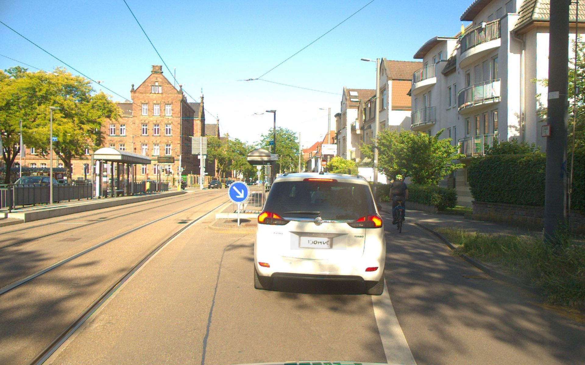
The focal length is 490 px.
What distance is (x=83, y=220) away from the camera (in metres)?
18.7

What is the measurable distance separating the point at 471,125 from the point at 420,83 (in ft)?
27.1

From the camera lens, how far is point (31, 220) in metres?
17.5

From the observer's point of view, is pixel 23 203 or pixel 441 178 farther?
pixel 441 178

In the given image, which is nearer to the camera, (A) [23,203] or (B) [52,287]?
(B) [52,287]

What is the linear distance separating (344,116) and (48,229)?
185ft

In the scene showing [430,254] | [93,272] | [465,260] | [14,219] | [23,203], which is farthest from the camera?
[23,203]

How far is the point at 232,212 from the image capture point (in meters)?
17.9

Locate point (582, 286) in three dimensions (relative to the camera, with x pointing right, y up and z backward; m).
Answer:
(3.67, -1.32, -6.34)

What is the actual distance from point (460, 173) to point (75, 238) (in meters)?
24.4

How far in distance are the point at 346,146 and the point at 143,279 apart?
6066 centimetres

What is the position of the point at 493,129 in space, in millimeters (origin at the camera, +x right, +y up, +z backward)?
(10710, 2599, -26814)

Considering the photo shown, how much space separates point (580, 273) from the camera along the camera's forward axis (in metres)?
6.49

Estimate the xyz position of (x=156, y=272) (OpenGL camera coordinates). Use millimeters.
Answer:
(-2354, -1487, -8233)

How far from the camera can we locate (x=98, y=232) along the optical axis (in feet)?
47.0

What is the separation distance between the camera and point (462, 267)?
9.41 meters

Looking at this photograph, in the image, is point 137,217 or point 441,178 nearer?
point 137,217

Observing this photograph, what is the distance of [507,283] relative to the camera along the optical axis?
7.96 metres

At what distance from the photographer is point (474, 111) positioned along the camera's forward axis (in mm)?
28945

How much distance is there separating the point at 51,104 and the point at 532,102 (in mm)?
47289

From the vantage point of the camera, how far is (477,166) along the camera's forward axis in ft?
61.7

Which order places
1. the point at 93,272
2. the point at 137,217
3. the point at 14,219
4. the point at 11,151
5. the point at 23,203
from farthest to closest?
the point at 11,151
the point at 23,203
the point at 137,217
the point at 14,219
the point at 93,272

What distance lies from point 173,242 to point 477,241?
7066 mm
